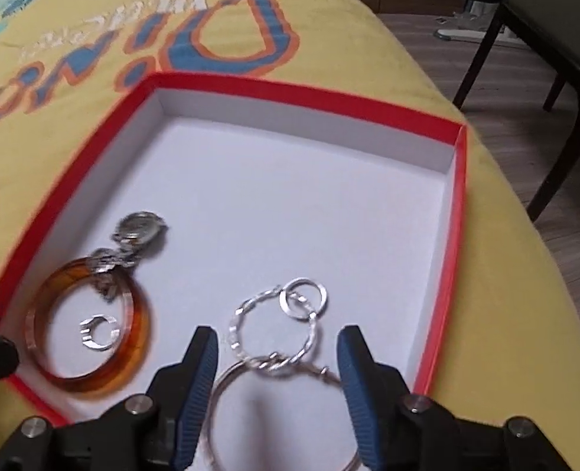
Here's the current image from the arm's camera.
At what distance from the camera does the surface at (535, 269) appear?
around 17.9 centimeters

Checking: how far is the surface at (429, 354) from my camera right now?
around 12.3 centimeters

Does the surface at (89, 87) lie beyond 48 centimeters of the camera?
nope

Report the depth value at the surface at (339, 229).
around 18.8 centimeters

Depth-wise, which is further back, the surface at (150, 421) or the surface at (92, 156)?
the surface at (92, 156)

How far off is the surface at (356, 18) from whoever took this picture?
around 35.8 centimeters

